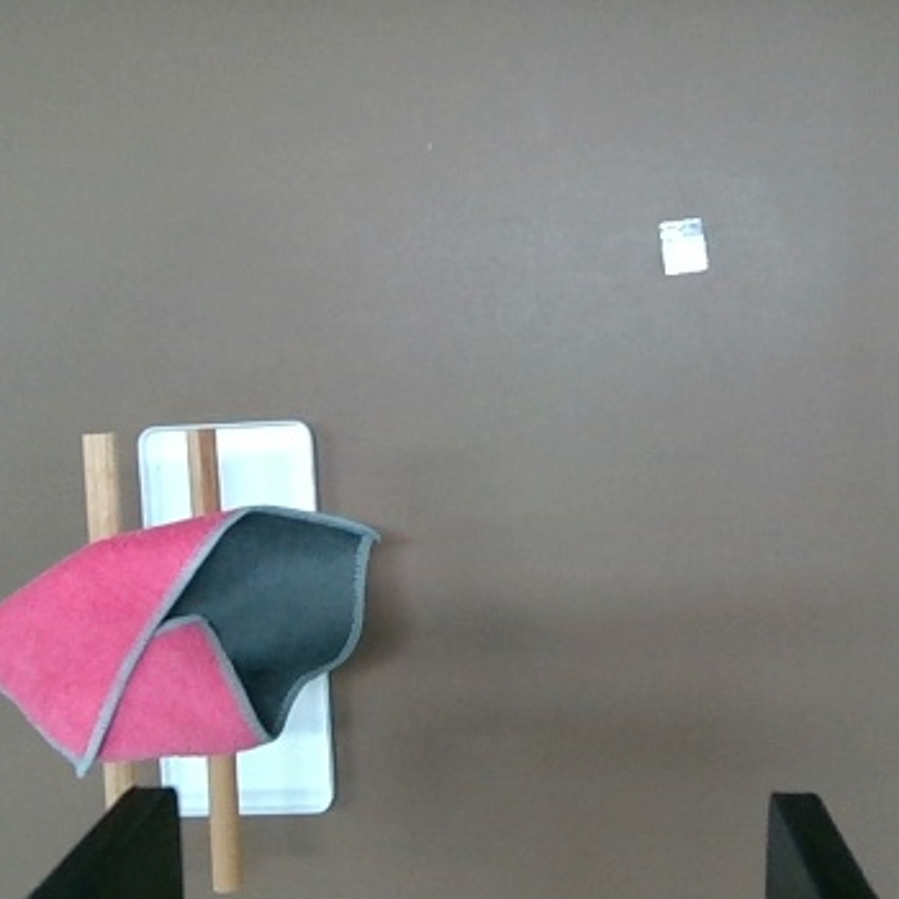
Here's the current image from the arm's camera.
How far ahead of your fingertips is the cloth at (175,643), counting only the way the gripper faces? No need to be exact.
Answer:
About 30 cm.
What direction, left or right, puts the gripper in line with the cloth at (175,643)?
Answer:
That's left.
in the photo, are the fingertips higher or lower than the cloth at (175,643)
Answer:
The fingertips are lower in the photo.
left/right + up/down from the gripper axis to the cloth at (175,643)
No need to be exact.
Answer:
Go 16 cm to the left and 6 cm down.
